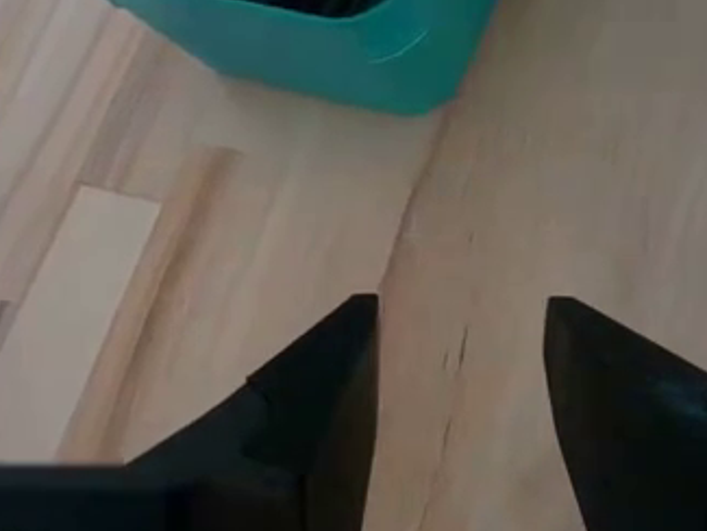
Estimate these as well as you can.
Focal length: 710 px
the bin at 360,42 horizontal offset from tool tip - 23 millimeters to the left
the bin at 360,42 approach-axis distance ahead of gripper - 98 millimeters
